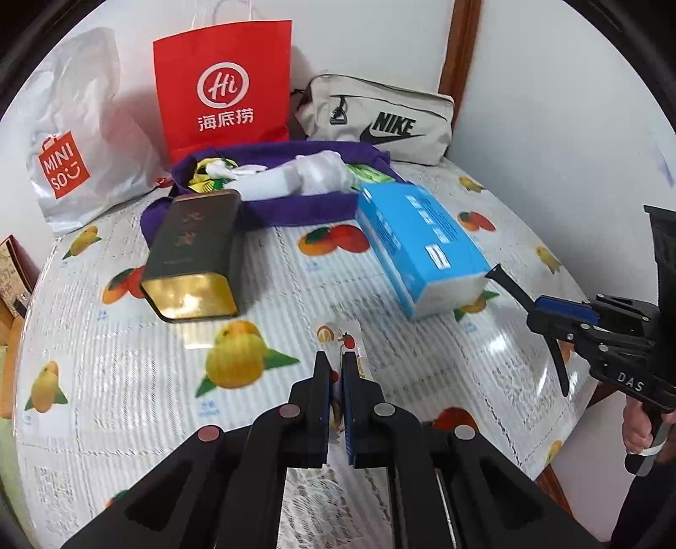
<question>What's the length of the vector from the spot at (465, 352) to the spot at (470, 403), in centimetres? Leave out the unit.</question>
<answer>5.0</answer>
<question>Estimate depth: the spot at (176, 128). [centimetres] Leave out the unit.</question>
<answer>31.5</answer>
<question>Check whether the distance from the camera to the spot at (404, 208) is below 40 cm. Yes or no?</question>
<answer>Yes</answer>
